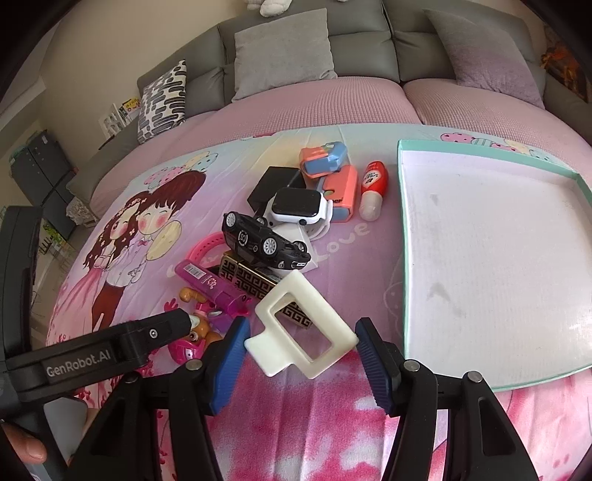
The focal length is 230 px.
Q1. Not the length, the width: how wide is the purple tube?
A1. 1.9 cm.

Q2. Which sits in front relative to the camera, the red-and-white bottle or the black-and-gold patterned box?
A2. The black-and-gold patterned box.

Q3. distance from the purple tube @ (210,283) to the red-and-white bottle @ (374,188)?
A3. 15.9 cm.

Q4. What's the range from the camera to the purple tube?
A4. 16.0 cm.

